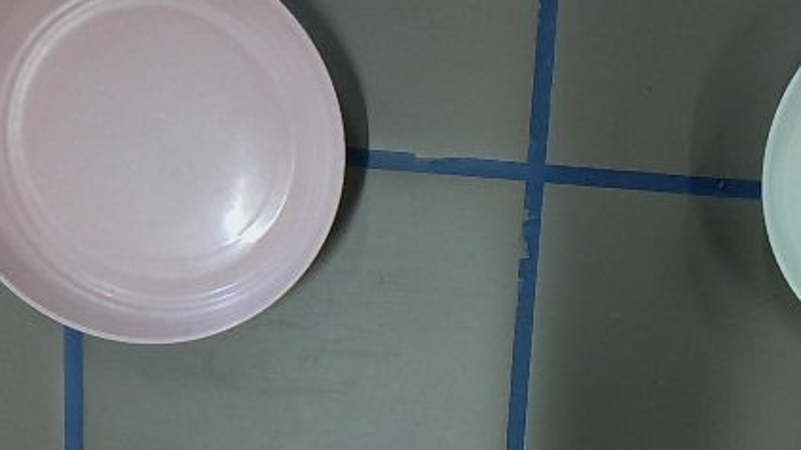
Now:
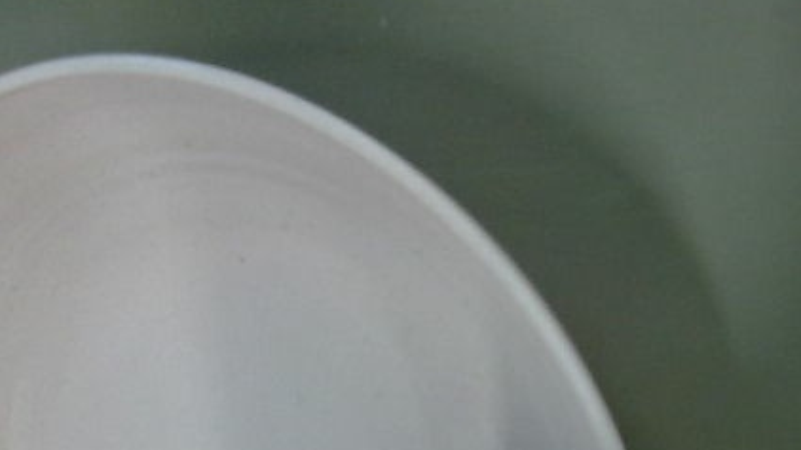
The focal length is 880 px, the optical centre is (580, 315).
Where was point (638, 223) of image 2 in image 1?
[433, 38]
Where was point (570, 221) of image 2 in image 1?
[403, 34]
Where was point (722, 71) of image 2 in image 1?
out of view
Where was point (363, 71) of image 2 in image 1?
out of view
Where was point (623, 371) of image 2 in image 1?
[421, 105]
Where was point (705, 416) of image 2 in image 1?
[455, 130]
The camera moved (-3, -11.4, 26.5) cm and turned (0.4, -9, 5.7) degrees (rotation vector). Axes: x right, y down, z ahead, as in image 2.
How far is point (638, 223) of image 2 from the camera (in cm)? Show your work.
Same point in image 1: (433, 38)
Lens distortion: small
Corrected for the turn = (433, 38) rotated by (-0.4, 9, -5.7) degrees = (547, 58)
Disparity in y = 58 - 223 = -165 px
Pixels from centre = 58 - 315 = -257 px
Depth = (focal length * move down - pixels from centre * move ahead) / disparity = (880 * (-11.4) - (-257) * 26.5) / (-165) = (-10032 - (-6810.5)) / (-165) = -3221.5 / (-165) = 19.5 cm
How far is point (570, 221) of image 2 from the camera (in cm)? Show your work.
Same point in image 1: (403, 34)
Lens distortion: small
Corrected for the turn = (403, 34) rotated by (-0.4, 9, -5.7) degrees = (518, 58)
Disparity in y = 58 - 221 = -163 px
Pixels from centre = 58 - 315 = -257 px
Depth = (focal length * move down - pixels from centre * move ahead) / disparity = (880 * (-11.4) - (-257) * 26.5) / (-163) = (-10032 - (-6810.5)) / (-163) = -3221.5 / (-163) = 19.8 cm
